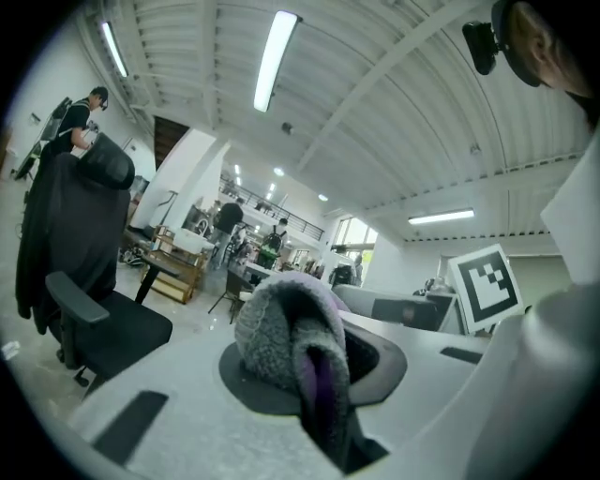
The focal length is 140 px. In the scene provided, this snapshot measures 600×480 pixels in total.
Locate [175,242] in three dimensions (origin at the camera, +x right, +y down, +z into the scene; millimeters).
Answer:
(-1572, 21, 1369)

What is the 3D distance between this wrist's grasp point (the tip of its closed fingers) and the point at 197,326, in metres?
1.823

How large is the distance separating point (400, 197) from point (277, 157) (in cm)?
253.6

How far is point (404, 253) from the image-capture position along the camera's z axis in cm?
394.7

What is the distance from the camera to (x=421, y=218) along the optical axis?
7.188 feet

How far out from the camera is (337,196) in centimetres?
308.6

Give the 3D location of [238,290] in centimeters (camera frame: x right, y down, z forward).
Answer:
(-79.7, 59.1, 154.9)

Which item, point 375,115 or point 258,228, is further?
point 258,228

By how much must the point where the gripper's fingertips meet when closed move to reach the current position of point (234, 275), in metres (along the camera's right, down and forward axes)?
(-0.854, 0.362, 1.464)

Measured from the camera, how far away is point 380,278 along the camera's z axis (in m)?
4.358

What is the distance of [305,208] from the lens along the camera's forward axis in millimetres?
5081

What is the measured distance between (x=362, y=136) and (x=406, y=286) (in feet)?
13.154

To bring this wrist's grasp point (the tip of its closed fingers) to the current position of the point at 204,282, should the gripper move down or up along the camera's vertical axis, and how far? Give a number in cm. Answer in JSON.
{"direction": "down", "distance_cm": 66.5}

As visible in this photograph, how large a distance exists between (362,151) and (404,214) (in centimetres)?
186.2

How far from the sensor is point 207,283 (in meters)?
2.092

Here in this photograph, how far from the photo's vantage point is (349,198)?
3193mm

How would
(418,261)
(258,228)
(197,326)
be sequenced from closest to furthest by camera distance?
(197,326) → (418,261) → (258,228)

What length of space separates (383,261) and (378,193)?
2745 millimetres

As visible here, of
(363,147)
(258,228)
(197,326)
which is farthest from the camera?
(258,228)

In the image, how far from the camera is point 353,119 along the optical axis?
4.753 feet

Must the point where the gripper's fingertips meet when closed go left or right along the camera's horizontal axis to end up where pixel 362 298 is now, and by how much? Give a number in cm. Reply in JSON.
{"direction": "right", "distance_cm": 5.2}

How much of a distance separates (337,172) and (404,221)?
83.23 inches

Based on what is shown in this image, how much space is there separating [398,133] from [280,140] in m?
1.912

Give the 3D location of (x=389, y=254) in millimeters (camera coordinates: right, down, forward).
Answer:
(2831, 472, 4391)

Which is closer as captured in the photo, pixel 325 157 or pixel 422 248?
pixel 325 157

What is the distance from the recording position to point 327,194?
9.839 feet

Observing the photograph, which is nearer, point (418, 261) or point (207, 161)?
point (207, 161)
